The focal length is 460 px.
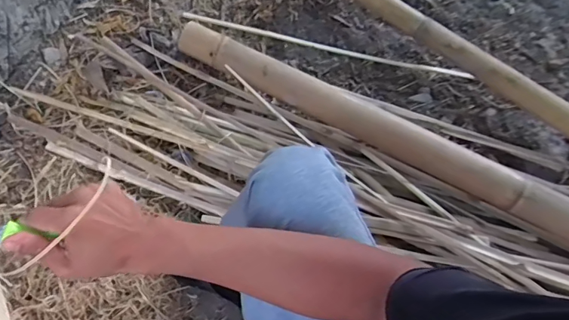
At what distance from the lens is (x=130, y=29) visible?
1091 millimetres

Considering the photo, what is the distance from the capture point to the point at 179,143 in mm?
989

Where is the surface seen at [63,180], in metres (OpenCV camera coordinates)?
(-0.461, 0.044, 0.908)

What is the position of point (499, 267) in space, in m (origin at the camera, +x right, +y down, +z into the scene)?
(0.428, 0.216, 0.972)

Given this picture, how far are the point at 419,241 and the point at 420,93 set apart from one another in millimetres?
444

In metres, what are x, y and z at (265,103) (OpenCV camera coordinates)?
(-0.047, -0.134, 1.066)

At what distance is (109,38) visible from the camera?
1068 mm

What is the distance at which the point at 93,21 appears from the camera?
3.559 feet

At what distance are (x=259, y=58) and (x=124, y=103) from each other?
0.328 metres

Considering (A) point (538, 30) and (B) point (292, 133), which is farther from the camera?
(A) point (538, 30)

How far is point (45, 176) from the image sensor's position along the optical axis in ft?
2.954

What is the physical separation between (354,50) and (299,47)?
15.2 centimetres

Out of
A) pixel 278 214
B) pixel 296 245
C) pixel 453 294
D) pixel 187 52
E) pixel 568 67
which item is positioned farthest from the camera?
pixel 568 67

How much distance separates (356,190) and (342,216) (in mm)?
491

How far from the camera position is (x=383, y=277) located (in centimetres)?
44.1

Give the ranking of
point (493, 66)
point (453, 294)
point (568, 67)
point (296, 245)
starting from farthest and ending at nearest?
point (568, 67) → point (493, 66) → point (296, 245) → point (453, 294)

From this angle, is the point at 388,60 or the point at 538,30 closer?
the point at 388,60

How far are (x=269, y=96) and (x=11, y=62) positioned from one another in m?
0.608

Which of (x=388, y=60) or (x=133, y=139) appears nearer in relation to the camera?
(x=133, y=139)

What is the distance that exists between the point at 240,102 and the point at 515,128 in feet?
2.396

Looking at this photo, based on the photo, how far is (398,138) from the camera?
3.438 ft

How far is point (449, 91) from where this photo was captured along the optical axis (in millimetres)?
1286

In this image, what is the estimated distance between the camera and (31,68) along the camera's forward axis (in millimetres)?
1012
